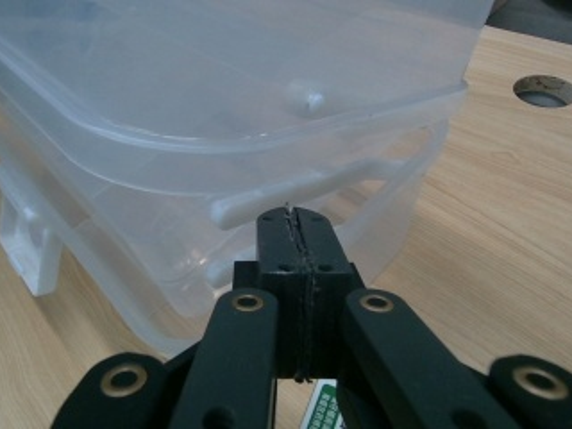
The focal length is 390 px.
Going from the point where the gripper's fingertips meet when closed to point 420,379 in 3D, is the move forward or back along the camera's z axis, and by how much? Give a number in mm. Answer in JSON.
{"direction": "back", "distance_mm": 54}

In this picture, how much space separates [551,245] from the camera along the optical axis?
0.265 meters

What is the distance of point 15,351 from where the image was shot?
0.812 ft

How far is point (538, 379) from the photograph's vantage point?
0.210 feet

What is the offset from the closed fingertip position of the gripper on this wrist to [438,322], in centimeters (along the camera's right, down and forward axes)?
(9.1, 5.6, 12.6)

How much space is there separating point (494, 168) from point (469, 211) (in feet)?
0.165

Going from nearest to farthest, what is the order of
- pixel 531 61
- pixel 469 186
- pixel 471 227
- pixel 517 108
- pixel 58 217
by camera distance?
pixel 58 217 → pixel 471 227 → pixel 469 186 → pixel 517 108 → pixel 531 61

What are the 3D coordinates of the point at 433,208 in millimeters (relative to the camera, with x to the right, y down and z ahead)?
(107, -5, 292)

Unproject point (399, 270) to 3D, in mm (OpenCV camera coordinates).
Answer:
(74, 37, 263)

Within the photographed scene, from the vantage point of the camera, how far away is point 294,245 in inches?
3.83

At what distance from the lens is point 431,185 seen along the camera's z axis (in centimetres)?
30.6

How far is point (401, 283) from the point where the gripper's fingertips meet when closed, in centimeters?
16.6

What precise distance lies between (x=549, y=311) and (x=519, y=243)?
0.048m

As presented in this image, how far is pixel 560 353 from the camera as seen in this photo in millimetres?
224

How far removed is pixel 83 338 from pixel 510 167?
33.6 centimetres

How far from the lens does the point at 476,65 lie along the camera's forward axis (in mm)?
397

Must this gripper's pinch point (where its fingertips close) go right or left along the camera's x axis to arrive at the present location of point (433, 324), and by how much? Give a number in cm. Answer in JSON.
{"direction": "right", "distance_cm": 8.7}

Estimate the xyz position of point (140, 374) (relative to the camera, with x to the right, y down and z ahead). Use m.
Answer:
(-0.023, 0.026, 0.060)

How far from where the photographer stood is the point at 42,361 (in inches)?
9.51

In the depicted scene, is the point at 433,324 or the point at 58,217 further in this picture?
the point at 433,324

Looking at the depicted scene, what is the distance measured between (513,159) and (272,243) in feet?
0.940

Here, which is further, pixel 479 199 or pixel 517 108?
pixel 517 108

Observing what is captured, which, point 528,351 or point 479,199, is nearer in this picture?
point 528,351

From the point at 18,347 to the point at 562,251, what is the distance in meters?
0.366

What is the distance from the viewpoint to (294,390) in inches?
8.72

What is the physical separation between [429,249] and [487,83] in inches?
8.03

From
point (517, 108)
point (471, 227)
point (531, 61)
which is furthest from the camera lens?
point (531, 61)
